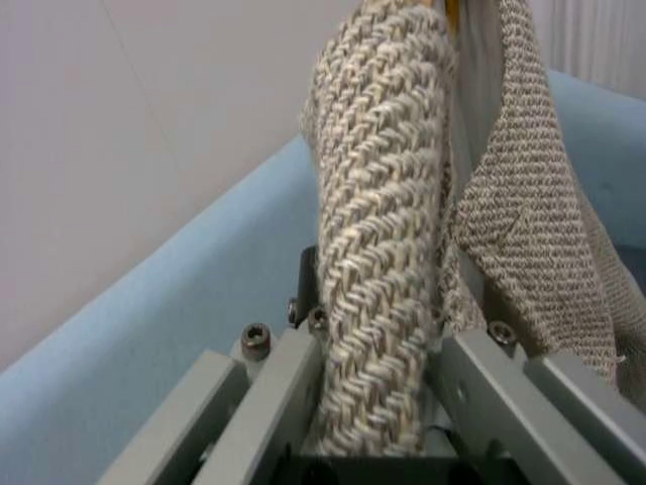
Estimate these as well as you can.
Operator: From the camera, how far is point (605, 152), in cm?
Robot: 53.8 centimeters
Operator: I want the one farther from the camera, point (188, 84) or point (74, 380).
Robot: Point (188, 84)
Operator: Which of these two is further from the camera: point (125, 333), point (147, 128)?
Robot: Point (147, 128)
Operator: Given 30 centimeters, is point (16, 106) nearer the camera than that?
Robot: No
